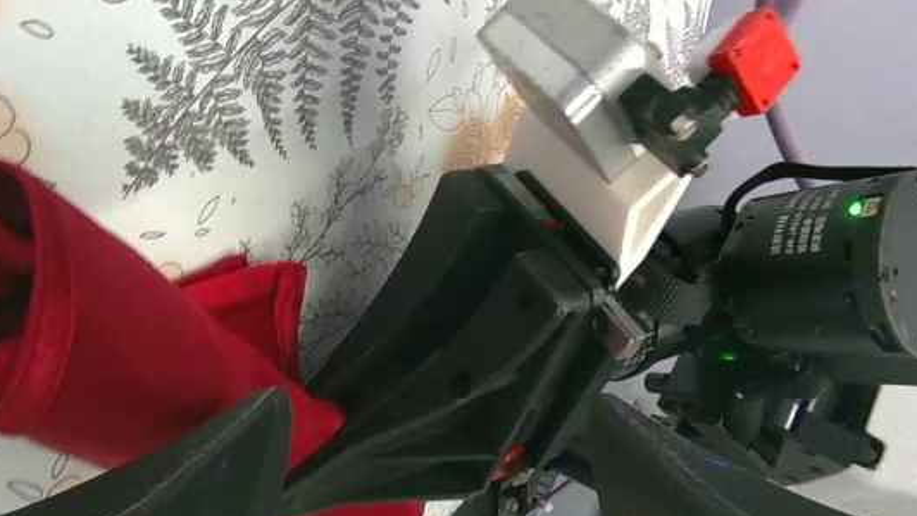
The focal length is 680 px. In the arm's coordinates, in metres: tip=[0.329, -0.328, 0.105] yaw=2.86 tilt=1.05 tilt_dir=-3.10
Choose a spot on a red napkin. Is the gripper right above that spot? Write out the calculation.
Red napkin: at (74, 351)
Going straight down, the gripper lands at: (188, 301)
Offset right in the image ≈ -0.047 m
Offset up in the image ≈ 0.025 m (as if seen from straight overhead; perspective puts the point's pixel below the landing spot)
Image right, in the arm's axes = (cos(yaw), sin(yaw)) = (cos(2.86), sin(2.86)) = (-0.961, 0.278)
Image up, in the arm's axes = (-sin(yaw), cos(yaw)) = (-0.278, -0.961)
Move = offset right × image right + offset up × image up = -0.047 × (-0.961, 0.278) + 0.025 × (-0.278, -0.961) = (0.038, -0.037) m
Goal = tip + move = (0.329, -0.328) + (0.038, -0.037) = (0.367, -0.365) m
Length of the move = √(0.038² + (-0.037)²) = 0.053 m
Lined up (within 0.02 m)? 0.053 ≥ 0.02, so no
